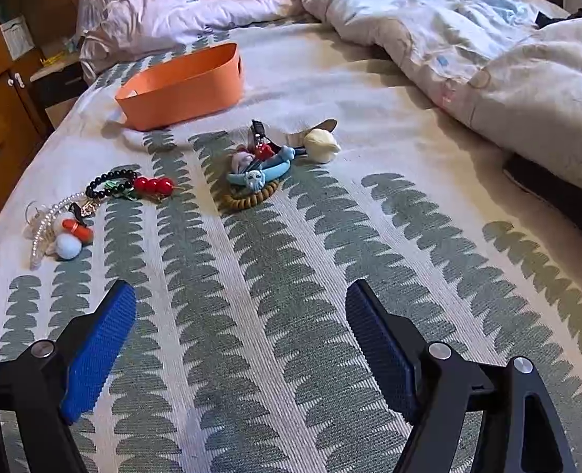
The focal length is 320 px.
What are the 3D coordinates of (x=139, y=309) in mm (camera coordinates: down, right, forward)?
(63, -121, 242)

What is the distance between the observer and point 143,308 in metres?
0.242

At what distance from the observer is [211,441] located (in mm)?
169

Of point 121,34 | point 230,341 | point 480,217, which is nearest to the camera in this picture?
point 230,341

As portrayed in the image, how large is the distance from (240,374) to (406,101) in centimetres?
38.3

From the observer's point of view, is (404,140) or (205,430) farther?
(404,140)

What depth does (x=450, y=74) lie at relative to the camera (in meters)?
0.353

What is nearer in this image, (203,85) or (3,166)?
(203,85)

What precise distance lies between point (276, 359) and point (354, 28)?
2.019ft

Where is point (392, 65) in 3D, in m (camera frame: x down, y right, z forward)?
(-0.273, 0.179, 0.468)

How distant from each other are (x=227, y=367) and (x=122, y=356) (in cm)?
8.7

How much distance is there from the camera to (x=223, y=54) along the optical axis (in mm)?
479

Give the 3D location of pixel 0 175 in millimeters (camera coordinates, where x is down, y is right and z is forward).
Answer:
(-198, -1074, 839)

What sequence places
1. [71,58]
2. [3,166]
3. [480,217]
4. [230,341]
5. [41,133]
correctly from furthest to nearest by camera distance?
1. [41,133]
2. [71,58]
3. [3,166]
4. [480,217]
5. [230,341]

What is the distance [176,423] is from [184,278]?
0.117m

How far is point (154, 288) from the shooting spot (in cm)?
25.2

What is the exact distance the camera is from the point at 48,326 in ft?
0.741

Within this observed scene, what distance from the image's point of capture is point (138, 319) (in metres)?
0.236

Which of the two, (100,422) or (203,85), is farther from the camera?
(203,85)

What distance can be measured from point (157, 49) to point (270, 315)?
0.849 m

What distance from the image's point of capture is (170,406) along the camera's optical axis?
187mm

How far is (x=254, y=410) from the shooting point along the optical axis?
0.588 ft

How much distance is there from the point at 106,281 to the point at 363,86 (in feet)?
1.374
